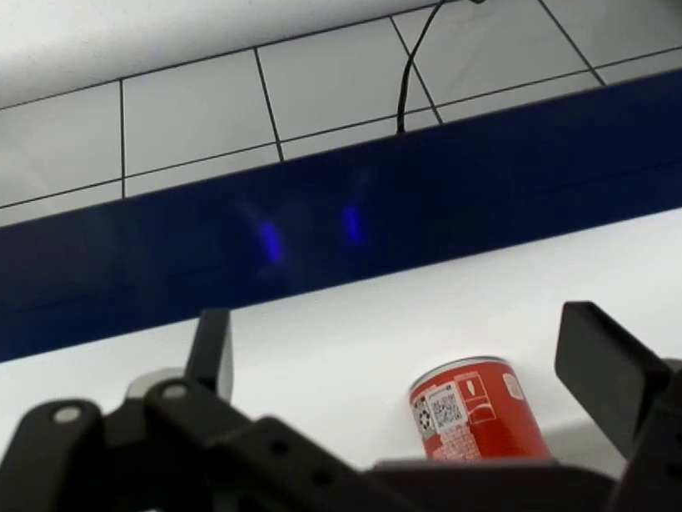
What's the camera depth reading for the spot at pixel [22, 114]?

847 millimetres

What is the depth value of the spot at pixel [187, 22]?

825 millimetres

For this image, determine the depth of the spot at pixel [34, 102].

859 millimetres

What is the distance between the camera and the spot at pixel [371, 508]?

78 millimetres

What depth does the camera see the spot at pixel [156, 307] at?

235 millimetres

